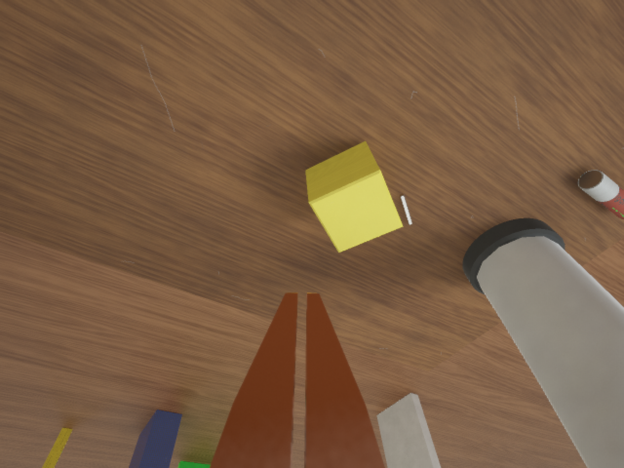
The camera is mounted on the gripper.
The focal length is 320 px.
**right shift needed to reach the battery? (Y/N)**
Y.

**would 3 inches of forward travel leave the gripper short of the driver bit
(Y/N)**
Y.

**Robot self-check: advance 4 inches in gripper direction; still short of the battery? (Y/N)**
Y.

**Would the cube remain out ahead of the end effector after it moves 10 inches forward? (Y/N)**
N.

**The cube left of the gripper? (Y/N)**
N.

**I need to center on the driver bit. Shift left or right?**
Right.

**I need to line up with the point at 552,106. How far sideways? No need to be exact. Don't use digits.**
Seven inches right.

